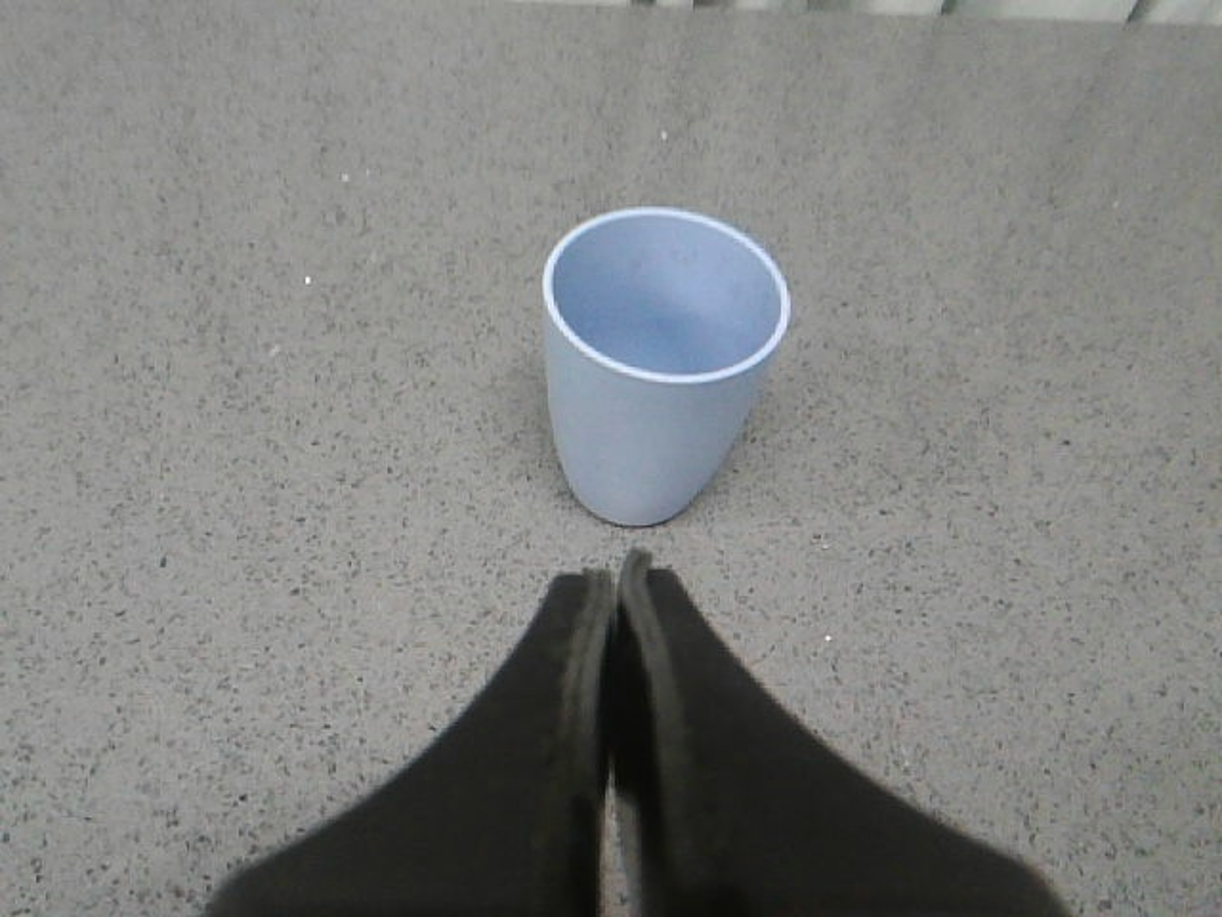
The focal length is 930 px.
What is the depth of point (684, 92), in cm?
54.9
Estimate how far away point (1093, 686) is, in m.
0.340
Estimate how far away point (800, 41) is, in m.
0.595
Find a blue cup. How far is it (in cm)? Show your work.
Location: (669, 306)
Edge pixels: (662, 209), (675, 515)
Span in the image = sqrt((675 - 662)**2 + (515 - 209)**2) = 306 px
Real span ~ 11.4 cm
Depth = focal length * real span / span in the image = 930 * 11.4 / 306 = 34.6 cm
